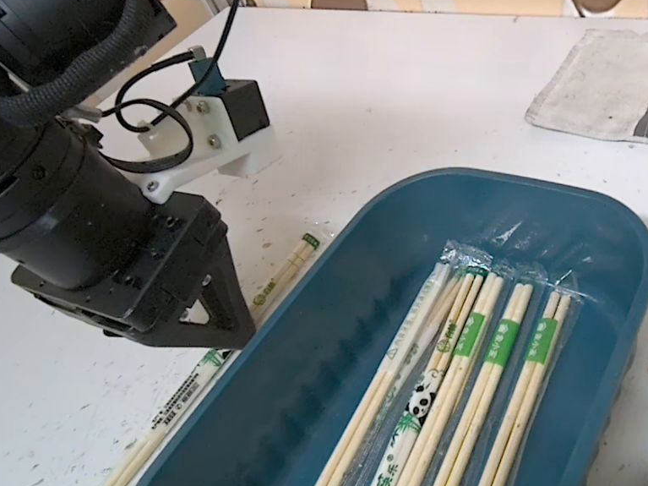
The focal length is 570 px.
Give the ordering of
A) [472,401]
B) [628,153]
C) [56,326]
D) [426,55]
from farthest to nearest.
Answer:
1. [426,55]
2. [56,326]
3. [628,153]
4. [472,401]

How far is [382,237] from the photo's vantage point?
333 millimetres

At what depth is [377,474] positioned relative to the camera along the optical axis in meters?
0.276

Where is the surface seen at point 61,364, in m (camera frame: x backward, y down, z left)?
(-0.447, 0.079, 0.168)

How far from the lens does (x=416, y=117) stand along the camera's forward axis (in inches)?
19.35

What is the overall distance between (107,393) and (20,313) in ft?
0.462

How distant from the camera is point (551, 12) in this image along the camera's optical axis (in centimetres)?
53.6

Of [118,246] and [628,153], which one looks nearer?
[118,246]

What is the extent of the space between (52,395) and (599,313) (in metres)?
0.353

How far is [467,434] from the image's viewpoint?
267 millimetres

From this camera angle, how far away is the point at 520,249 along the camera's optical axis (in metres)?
0.309

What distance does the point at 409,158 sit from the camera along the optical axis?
456 millimetres

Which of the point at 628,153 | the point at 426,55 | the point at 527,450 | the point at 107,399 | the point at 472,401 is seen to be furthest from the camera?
the point at 426,55

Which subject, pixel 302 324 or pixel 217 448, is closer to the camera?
pixel 217 448

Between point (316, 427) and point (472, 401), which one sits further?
point (316, 427)

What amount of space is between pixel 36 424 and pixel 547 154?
374 mm

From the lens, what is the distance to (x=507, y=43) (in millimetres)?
515

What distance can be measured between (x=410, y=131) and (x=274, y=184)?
12.0 centimetres

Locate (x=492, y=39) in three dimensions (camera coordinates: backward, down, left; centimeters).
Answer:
(-53.1, -18.1, -16.2)

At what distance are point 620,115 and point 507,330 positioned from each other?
0.640 ft

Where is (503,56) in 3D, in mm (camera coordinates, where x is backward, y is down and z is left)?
(-501, -158, -163)

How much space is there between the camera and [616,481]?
0.226m

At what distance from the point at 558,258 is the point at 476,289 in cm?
5.3
